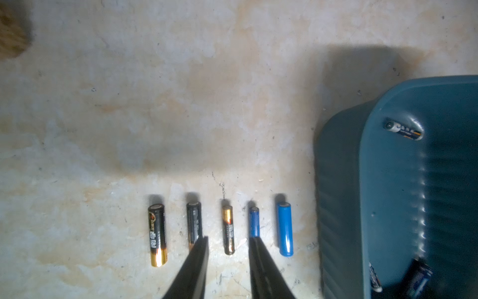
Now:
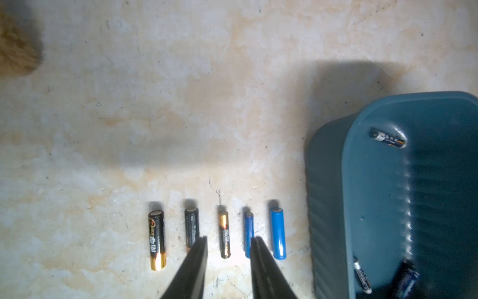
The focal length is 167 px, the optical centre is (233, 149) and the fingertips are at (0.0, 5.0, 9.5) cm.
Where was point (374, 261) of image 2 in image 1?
[384, 258]
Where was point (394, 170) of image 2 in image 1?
[408, 163]
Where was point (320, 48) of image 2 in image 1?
[332, 31]
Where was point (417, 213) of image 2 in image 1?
[431, 210]
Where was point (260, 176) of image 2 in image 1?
[266, 168]
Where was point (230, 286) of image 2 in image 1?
[234, 283]
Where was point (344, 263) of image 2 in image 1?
[358, 262]
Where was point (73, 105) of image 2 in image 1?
[66, 91]
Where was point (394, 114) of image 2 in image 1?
[411, 102]
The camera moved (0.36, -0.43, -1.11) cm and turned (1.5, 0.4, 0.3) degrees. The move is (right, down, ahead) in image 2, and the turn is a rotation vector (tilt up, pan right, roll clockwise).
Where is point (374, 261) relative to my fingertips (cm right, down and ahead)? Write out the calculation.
In image 1: (384, 258)
Lens distortion: small
Without the rotation = (384, 258) rotated by (-1.5, -0.4, -0.3) degrees = (385, 263)
Disparity in x = 385 − 374 = 11 px
Pixels from centre = 385 − 233 = 152 px
Depth = (focal length × move right − pixels from centre × move ahead) ÷ disparity = (167 × 0.36 − 152 × (-1.11)) ÷ 11 = (60.12 − (-168.72)) ÷ 11 = 228.84 ÷ 11 = 20.8 cm
Right of the camera ≈ 17.6 cm
Down from the camera ≈ 13.0 cm
From the fingertips = (right, down, depth) − fingertips = (17.6, 13.0, 20.8) − (0.0, 5.0, 9.5) = (17.6, 8.0, 11.3) cm
If I closed now, would that point be between the fingertips? no
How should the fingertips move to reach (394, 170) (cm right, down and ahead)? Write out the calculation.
In image 1: (408, 163)
Lens distortion: small
Without the rotation = (408, 163) rotated by (-1.5, -0.4, -0.3) degrees = (406, 166)
Disparity in x = 406 − 394 = 12 px
Pixels from centre = 406 − 233 = 173 px
Depth = (focal length × move right − pixels from centre × move ahead) ÷ disparity = (167 × 0.36 − 173 × (-1.11)) ÷ 12 = (60.12 − (-192.03)) ÷ 12 = 252.15 ÷ 12 = 21.0 cm
Right of the camera ≈ 20.3 cm
Down from the camera ≈ 2.4 cm
From the fingertips = (right, down, depth) − fingertips = (20.3, 2.4, 21.0) − (0.0, 5.0, 9.5) = (20.3, -2.6, 11.5) cm
If I closed now, would that point be between the fingertips? no
